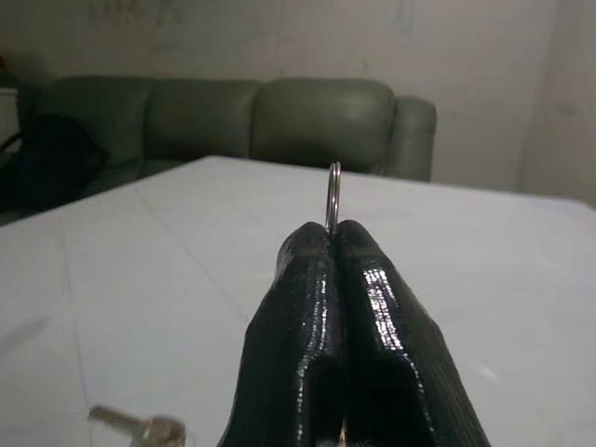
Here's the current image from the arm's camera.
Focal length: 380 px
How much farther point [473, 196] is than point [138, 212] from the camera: thirty-five centimetres.
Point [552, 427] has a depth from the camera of twenty centimetres.
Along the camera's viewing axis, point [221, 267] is thirty-seven centimetres out.
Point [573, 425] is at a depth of twenty-one centimetres.
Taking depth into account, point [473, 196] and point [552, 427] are seventy-three centimetres apart.
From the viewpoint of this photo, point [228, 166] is eighty-five centimetres away.
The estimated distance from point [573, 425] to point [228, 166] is seventy-five centimetres.
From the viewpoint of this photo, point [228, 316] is twenty-nine centimetres away.
